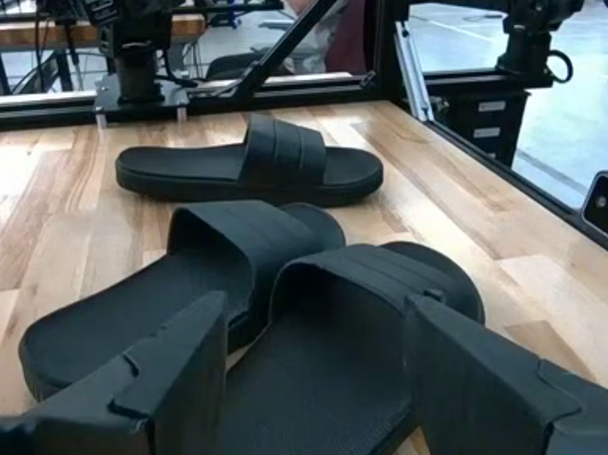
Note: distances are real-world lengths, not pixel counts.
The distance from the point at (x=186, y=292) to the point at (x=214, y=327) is 24 centimeters.
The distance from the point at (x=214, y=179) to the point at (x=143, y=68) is 31 centimeters.
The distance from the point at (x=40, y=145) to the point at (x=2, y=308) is 35 centimeters.
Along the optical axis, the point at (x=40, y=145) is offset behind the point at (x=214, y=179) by 15 centimeters.
